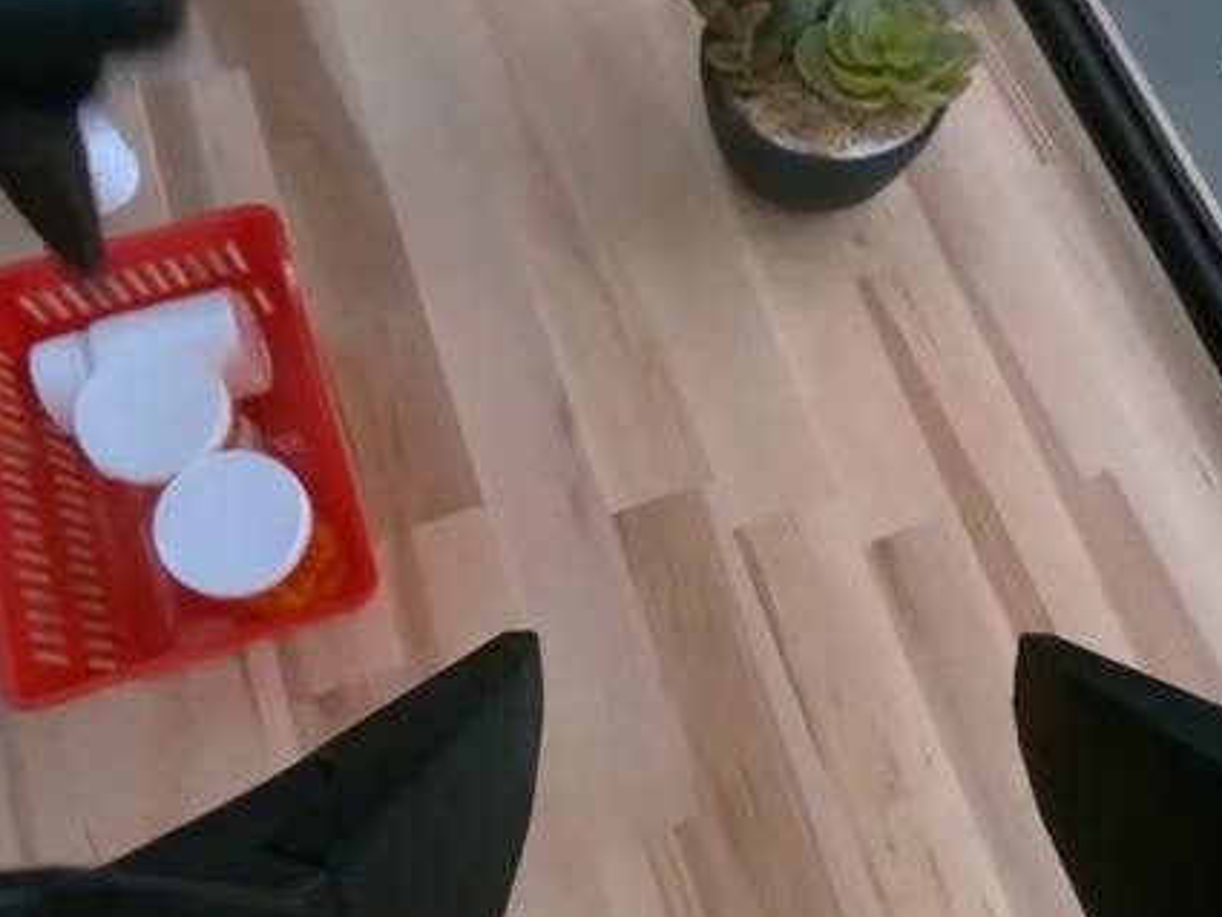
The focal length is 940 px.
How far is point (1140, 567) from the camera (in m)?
0.379
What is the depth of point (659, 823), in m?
0.335
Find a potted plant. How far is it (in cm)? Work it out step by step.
Pixel: (838, 64)
Opposite edges: (705, 99), (953, 99)
Size in the image = 953 - 705 = 248 px
Physical size ≈ 9.4 cm
Depth = focal length × physical size / size in the image = 940 × 9.4 / 248 = 35.6 cm
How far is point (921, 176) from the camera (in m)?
0.426
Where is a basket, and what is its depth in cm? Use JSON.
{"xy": [96, 625], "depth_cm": 32.3}
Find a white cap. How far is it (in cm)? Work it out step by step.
Pixel: (231, 524)
Opposite edges: (153, 526), (311, 526)
Size in the image = 311 - 153 = 158 px
Physical size ≈ 4.6 cm
Depth = focal length × physical size / size in the image = 940 × 4.6 / 158 = 27.4 cm
